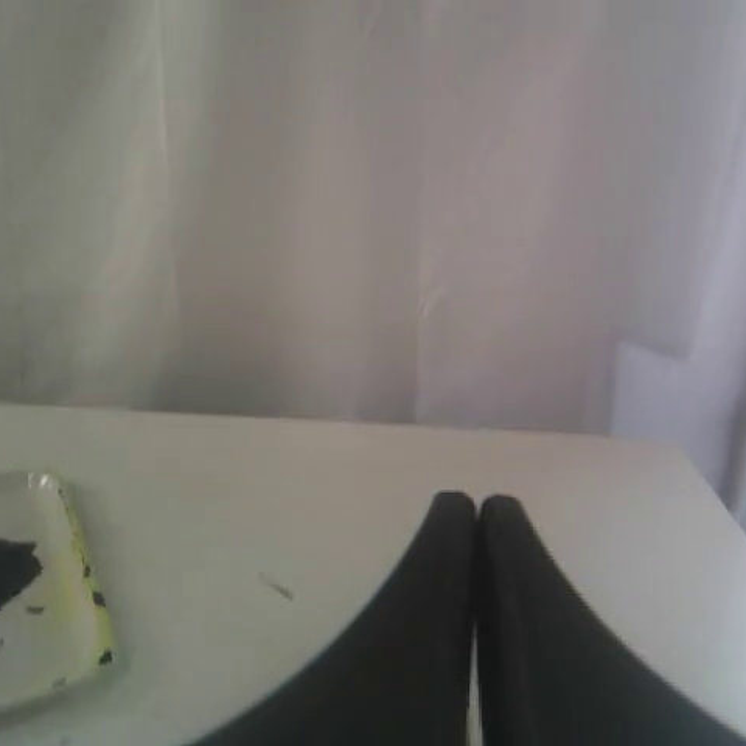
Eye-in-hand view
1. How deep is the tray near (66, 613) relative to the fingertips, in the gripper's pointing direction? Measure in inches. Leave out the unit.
10.9
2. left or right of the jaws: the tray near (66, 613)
left
